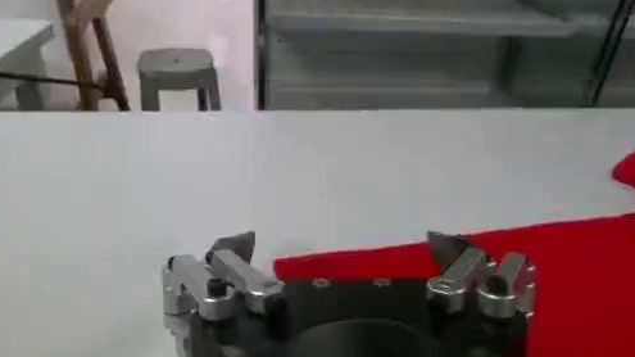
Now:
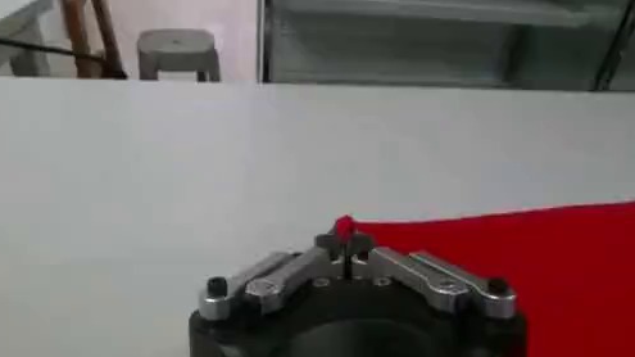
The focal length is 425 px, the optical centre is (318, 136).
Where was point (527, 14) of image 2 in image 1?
[517, 25]
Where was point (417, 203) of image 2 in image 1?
[391, 225]
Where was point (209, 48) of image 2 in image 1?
[208, 66]
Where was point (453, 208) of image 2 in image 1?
[424, 229]
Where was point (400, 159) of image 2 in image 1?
[378, 182]
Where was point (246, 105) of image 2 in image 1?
[236, 133]
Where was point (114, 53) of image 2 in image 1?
[116, 75]
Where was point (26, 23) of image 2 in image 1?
[30, 55]
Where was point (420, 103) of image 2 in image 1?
[400, 125]
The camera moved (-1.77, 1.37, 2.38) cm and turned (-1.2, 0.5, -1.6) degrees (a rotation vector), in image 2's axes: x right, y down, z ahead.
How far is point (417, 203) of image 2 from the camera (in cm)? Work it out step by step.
Same point in image 1: (391, 225)
Lens distortion: small
Without the rotation = (391, 225) rotated by (1.2, -0.5, 1.6) degrees = (385, 218)
Disparity in x = 385 − 417 = -32 px
Pixels from centre = 385 − 318 = 67 px
Depth = (focal length × move right − pixels from centre × move ahead) ÷ disparity = (425 × (-1.77) − 67 × 2.38) ÷ (-32) = (-752.25 − 159.46) ÷ (-32) = -911.71 ÷ (-32) = 28.5 cm
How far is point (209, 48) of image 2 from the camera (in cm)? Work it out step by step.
Same point in image 1: (208, 66)
Lens distortion: small
Without the rotation = (208, 66) rotated by (1.2, -0.5, 1.6) degrees = (206, 54)
Disparity in y = 54 − 48 = 6 px, too small to triangulate
Depth by eye ≈ 135.4 cm
